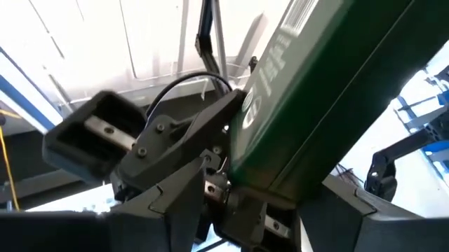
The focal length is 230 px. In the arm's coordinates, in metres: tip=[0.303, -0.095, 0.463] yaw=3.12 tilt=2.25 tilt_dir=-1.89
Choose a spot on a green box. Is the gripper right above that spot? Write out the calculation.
Green box: at (316, 91)
Going straight down, the gripper lands at: (247, 167)
Gap right in the picture ~ 0.016 m
Gap up in the picture ~ -0.057 m, ignoring height (the point only appears above the landing spot because of the viewpoint)
Picture right, in the arm's axes = (cos(yaw), sin(yaw)) = (cos(3.12), sin(3.12)) = (-1.000, 0.022)
Picture up, in the arm's axes = (-sin(yaw), cos(yaw)) = (-0.022, -1.000)
Move = gap right * picture right + gap up * picture up = 0.016 * (-1.000, 0.022) + (-0.057) * (-0.022, -1.000) = (-0.015, 0.057) m
Target = tip + move = (0.303, -0.095) + (-0.015, 0.057) = (0.288, -0.038) m
Distance to move = sqrt((-0.015)**2 + 0.057**2) = 0.059 m
Lined up (within 0.02 m)? 0.059 >= 0.02, so no
